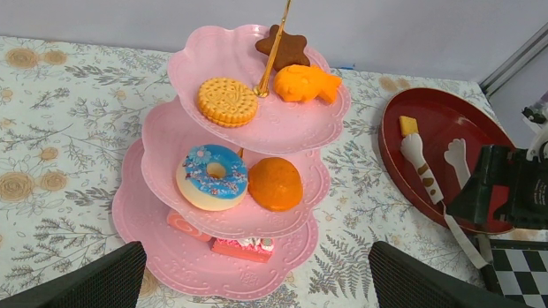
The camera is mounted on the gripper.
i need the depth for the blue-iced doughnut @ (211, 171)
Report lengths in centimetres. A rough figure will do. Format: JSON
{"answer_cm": 37}
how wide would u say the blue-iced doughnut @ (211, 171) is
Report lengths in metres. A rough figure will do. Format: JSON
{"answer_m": 0.07}
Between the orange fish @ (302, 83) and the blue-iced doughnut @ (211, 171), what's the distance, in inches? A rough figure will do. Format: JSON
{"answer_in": 5}
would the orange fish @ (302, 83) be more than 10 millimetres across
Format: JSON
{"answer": true}
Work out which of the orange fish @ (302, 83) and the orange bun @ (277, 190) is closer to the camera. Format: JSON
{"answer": "orange fish"}
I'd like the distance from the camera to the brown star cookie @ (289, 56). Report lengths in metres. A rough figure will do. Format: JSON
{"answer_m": 0.34}
